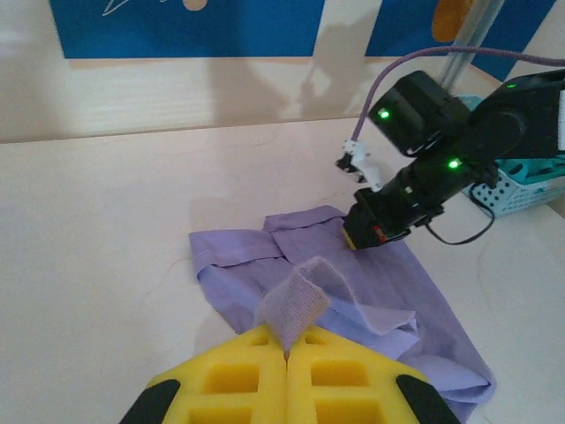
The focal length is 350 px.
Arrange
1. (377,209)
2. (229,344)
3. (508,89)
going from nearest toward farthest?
(229,344)
(508,89)
(377,209)

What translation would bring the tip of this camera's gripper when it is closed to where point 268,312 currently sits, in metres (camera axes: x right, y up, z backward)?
(-0.005, 0.010, 0.008)

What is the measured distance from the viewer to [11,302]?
36.4 centimetres

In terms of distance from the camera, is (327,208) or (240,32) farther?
(240,32)

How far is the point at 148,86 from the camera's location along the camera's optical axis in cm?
57.0

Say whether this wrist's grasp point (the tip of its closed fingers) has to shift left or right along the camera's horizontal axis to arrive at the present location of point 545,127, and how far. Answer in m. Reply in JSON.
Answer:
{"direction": "right", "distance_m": 0.203}

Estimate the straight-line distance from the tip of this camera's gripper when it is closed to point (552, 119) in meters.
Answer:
0.286

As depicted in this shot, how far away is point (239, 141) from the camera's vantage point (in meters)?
0.640

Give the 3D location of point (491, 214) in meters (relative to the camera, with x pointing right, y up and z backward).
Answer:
(0.367, -0.005, -0.608)

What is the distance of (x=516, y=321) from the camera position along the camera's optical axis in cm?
45.8

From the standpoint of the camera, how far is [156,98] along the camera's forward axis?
590mm

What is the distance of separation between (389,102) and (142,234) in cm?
34.2

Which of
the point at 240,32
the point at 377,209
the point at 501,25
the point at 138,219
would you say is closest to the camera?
the point at 377,209

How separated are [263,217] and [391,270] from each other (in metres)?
0.195

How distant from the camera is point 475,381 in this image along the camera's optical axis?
349mm

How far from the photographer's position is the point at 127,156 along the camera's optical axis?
55.7 cm

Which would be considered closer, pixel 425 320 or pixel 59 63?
pixel 425 320

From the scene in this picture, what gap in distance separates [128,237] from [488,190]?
0.581 meters

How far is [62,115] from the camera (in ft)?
1.784

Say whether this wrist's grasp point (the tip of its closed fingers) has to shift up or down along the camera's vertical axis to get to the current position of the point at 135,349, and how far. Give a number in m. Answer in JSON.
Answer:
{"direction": "down", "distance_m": 0.106}

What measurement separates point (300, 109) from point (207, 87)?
21.2cm

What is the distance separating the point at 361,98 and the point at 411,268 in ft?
1.514

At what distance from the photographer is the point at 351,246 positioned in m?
0.455

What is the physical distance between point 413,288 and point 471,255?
0.477 feet

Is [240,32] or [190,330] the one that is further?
[240,32]

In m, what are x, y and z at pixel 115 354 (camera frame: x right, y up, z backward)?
(-0.169, -0.144, -0.346)

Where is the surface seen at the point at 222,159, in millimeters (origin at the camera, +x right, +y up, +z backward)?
(-103, 89, -594)
